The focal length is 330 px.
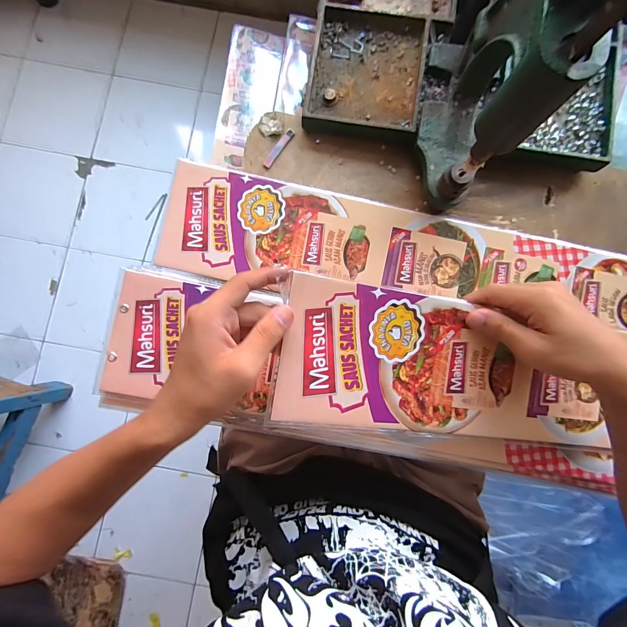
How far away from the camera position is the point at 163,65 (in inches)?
46.61

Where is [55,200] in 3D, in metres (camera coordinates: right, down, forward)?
(-1.000, -0.438, 1.250)

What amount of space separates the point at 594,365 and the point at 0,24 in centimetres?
209.5

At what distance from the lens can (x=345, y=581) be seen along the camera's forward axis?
31.1 cm

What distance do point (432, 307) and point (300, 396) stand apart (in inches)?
5.77

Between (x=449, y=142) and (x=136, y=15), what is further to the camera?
(x=136, y=15)

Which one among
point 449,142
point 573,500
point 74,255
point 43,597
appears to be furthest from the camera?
point 74,255

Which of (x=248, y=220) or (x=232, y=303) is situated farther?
(x=248, y=220)

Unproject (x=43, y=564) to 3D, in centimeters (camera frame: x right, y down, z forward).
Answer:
(-23.0, 21.3, 27.8)

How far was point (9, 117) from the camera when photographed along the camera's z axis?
1204mm

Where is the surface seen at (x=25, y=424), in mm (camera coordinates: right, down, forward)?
(-839, 323, 945)

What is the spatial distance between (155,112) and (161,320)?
1.203 m

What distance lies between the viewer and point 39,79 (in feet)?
3.961

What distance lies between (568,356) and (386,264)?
0.630 ft

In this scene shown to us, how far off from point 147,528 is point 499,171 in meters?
1.321

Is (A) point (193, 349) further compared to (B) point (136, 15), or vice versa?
(B) point (136, 15)

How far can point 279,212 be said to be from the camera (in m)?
0.382

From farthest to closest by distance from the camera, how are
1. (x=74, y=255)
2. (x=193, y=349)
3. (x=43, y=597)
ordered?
1. (x=74, y=255)
2. (x=43, y=597)
3. (x=193, y=349)

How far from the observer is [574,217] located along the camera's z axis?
40.0 centimetres

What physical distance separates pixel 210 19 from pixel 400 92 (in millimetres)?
1300

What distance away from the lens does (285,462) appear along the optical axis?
0.428 metres

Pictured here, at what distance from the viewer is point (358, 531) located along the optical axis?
363 mm

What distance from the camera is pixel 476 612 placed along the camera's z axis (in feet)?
0.917
